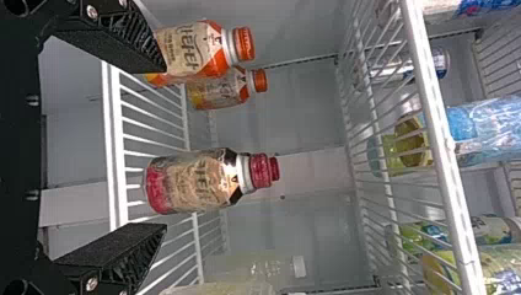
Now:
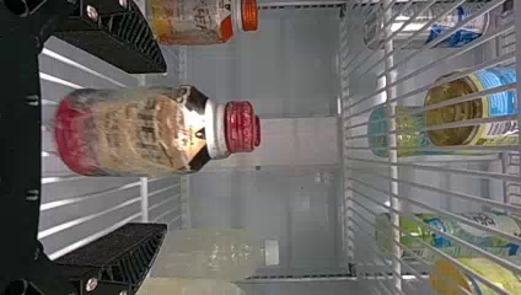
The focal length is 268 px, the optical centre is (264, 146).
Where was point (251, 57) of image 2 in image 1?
[266, 106]
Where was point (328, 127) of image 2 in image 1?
[338, 155]
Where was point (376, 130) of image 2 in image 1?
[372, 157]
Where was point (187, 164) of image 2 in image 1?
[228, 200]
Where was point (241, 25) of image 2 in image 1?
[254, 89]
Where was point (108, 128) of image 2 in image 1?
[178, 182]
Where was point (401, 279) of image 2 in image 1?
[409, 280]
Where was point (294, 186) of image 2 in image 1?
[315, 209]
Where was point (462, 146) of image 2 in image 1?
[421, 167]
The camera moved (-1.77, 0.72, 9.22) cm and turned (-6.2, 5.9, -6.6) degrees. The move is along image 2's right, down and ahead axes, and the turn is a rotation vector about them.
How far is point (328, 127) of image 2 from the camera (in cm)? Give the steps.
Match in image 1: (338, 155)
Lens distortion: small
Corrected for the turn = (338, 155) rotated by (6.2, -5.9, 6.6) degrees = (309, 133)
Parallax in x = 309 - 328 = -19 px
Pixels from centre = 309 - 264 = 45 px
Depth = (focal length × move right - pixels from centre × move ahead) / parallax = (268 × (-1.77) - 45 × 9.22) / (-19) = (-474.36 - 414.9) / (-19) = -889.26 / (-19) = 46.8 cm
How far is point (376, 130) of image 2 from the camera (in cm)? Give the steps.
Match in image 1: (372, 157)
Lens distortion: small
Corrected for the turn = (372, 157) rotated by (6.2, -5.9, 6.6) degrees = (341, 138)
Parallax in x = 341 - 376 = -35 px
Pixels from centre = 341 - 264 = 77 px
Depth = (focal length × move right - pixels from centre × move ahead) / parallax = (268 × (-1.77) - 77 × 9.22) / (-35) = (-474.36 - 709.94) / (-35) = -1184.3 / (-35) = 33.8 cm
